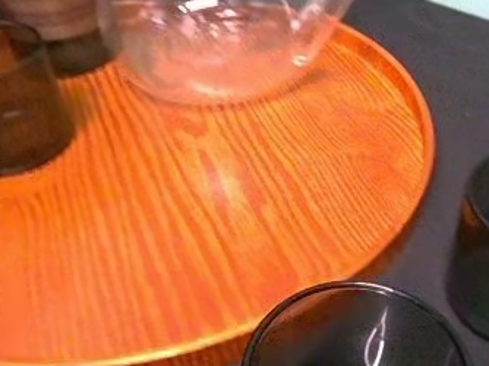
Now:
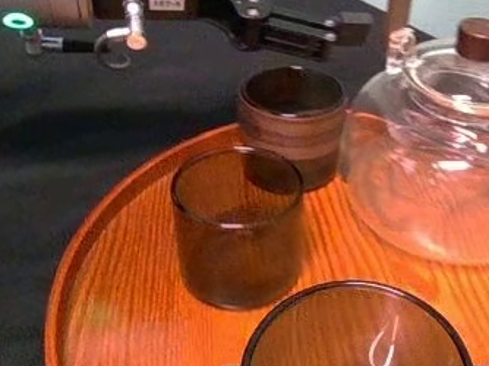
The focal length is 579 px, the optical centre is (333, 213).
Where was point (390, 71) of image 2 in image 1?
out of view
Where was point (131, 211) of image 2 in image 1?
out of view
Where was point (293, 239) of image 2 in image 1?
[48, 98]
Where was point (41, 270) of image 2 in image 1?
out of view
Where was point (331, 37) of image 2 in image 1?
out of view
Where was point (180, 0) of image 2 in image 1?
out of view
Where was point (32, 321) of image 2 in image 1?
out of view
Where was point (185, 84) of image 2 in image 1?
out of view
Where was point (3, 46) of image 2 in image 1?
out of view
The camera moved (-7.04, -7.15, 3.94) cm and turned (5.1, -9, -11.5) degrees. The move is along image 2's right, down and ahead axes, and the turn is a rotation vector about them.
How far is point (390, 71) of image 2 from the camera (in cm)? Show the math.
Match in image 1: out of view, so can't triangulate
Depth ≈ 35.4 cm
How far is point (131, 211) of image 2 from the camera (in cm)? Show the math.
Match in image 1: out of view, so can't triangulate
Depth ≈ 35.6 cm
